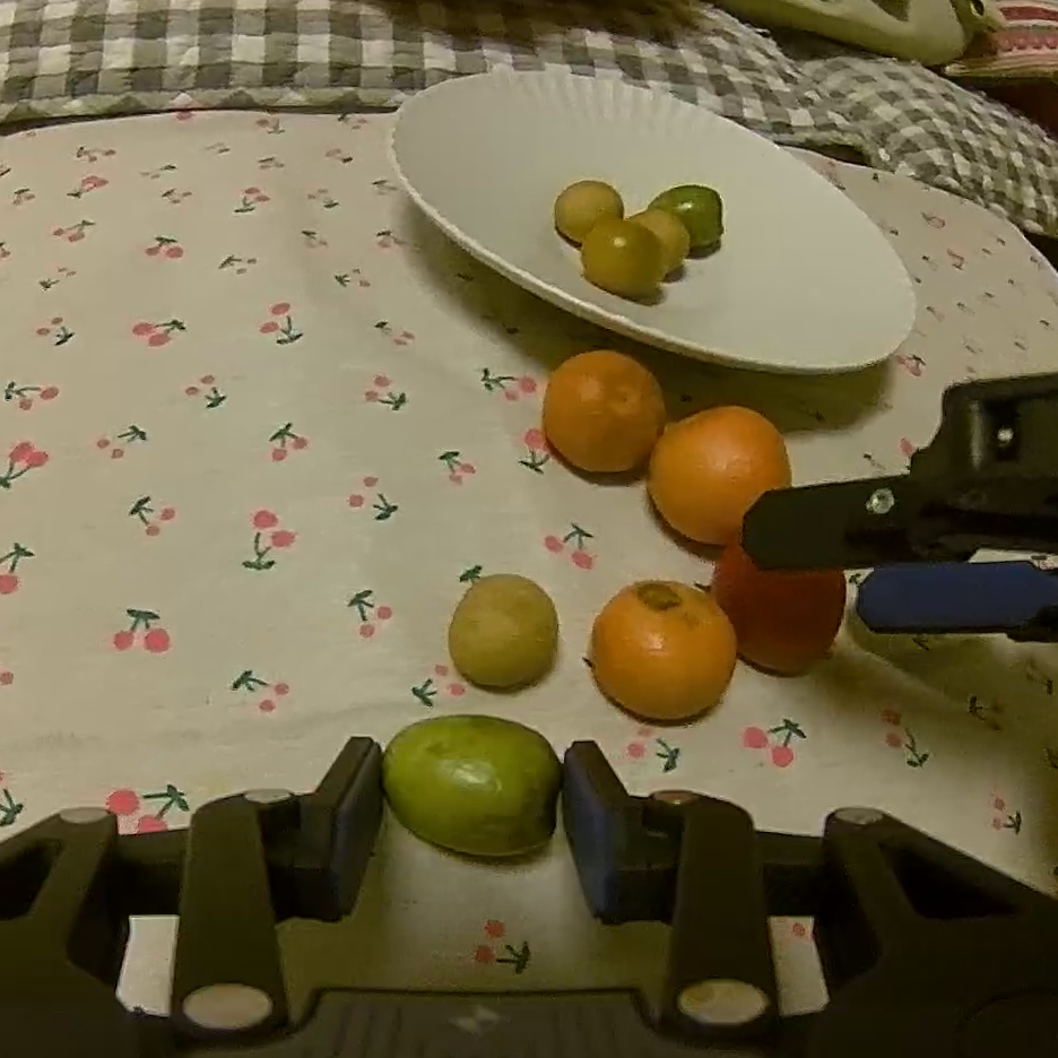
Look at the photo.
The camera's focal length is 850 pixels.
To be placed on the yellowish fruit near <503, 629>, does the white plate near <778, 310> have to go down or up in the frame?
down
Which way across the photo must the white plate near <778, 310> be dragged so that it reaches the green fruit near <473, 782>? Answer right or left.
left
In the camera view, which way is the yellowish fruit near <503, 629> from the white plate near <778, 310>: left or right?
left
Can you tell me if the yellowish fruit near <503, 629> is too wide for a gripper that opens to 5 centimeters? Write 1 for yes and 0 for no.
0
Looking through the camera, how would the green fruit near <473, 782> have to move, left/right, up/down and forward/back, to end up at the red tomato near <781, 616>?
7.8 centimeters to the right, 2.5 centimeters up, 5.9 centimeters forward
